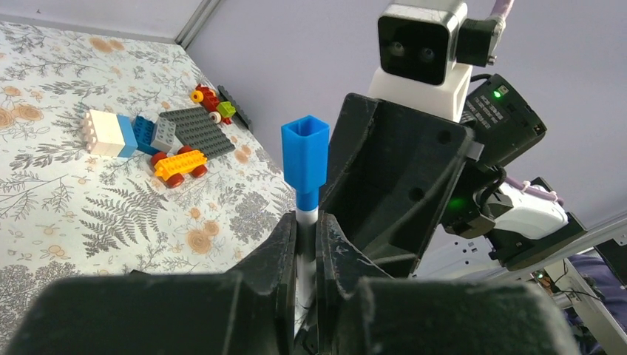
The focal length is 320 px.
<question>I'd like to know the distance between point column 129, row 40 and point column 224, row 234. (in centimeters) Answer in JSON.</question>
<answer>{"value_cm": 50.1}</answer>
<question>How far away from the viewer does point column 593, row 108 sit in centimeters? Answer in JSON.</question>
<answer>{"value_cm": 65.5}</answer>
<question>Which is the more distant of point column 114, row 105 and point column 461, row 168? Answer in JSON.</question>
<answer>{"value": "point column 114, row 105"}</answer>
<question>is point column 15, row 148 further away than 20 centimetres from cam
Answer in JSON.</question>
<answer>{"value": true}</answer>
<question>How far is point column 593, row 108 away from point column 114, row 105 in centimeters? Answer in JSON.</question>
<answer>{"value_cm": 94.6}</answer>
